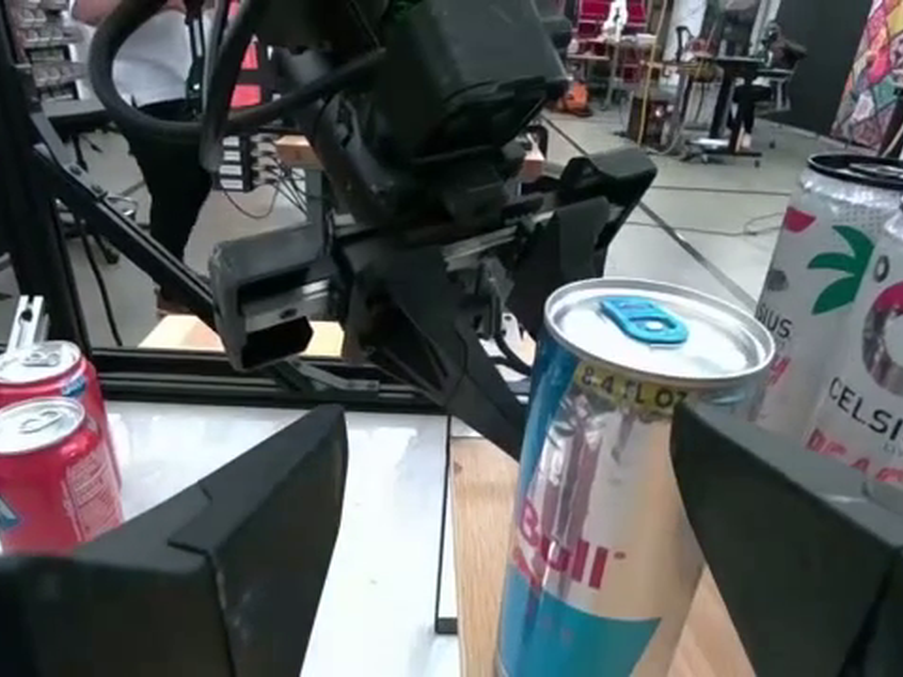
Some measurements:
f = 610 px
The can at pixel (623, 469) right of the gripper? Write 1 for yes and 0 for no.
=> 1
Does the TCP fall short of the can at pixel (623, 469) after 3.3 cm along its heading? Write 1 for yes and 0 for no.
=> 0
